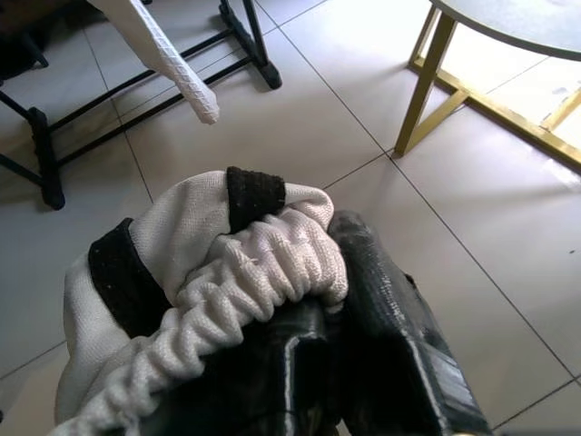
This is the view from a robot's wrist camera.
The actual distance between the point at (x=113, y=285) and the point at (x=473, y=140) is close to 0.962 m.
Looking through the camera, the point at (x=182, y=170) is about 1.015 m away.
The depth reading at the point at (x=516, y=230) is 0.800 m.
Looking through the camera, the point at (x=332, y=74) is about 1.059 m away.
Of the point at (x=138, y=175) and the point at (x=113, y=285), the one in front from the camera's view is the point at (x=113, y=285).
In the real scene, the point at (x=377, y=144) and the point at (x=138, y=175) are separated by 0.658 m, point to point.
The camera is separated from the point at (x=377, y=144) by 0.938 m.
